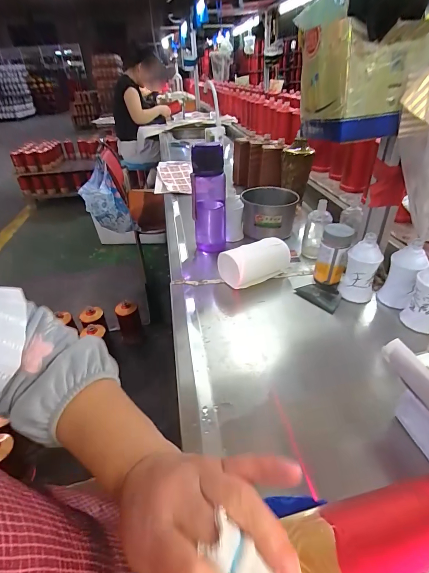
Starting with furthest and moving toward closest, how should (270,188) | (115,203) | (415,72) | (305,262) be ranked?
1. (115,203)
2. (270,188)
3. (305,262)
4. (415,72)

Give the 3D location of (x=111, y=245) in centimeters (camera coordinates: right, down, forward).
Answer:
(-74.8, -29.9, 227.7)

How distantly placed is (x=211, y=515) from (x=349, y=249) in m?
0.490

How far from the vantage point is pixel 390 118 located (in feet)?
1.363

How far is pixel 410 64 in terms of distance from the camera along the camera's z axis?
1.284 feet

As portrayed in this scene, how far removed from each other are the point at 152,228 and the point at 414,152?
1232 millimetres

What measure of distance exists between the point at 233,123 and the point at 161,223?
104.9 centimetres

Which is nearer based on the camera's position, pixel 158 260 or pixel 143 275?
pixel 143 275

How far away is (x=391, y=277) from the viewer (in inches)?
21.41

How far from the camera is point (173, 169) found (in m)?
1.119

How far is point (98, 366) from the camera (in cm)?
30.1

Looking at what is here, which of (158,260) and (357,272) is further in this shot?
(158,260)

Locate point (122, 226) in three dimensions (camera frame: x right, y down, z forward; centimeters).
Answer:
(-41.4, -26.8, 140.2)

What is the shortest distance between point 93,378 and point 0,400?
0.081m

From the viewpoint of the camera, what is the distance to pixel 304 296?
58.2 centimetres

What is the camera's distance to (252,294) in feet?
1.987

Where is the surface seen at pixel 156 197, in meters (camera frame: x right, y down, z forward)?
(-0.276, -0.424, 1.496)

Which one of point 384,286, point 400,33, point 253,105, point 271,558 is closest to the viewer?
point 271,558

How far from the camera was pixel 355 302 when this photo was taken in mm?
578

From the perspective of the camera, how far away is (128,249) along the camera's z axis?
2253 millimetres

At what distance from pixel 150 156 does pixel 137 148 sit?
4.43 inches

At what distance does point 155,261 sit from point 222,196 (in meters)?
1.487

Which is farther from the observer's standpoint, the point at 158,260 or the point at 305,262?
the point at 158,260
